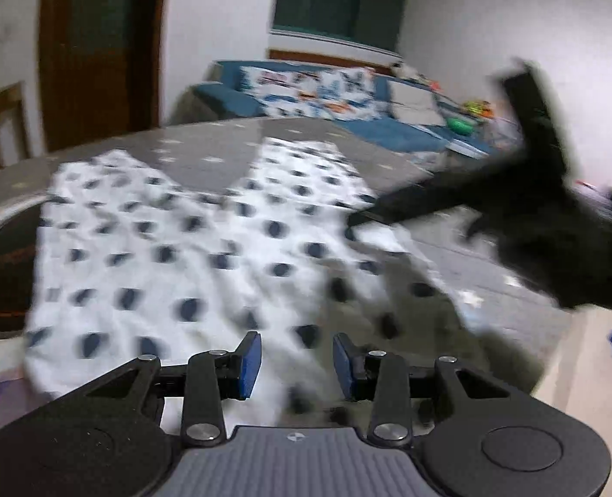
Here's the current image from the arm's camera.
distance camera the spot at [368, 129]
It's about 208.5 cm away.

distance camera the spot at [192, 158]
It's about 44.6 cm away.

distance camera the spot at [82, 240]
It's about 26.2 cm away.

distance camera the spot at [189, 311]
It's about 20.6 cm away.

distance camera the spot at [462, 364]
It's about 8.8 cm away.

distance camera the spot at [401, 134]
It's about 215.8 cm away.

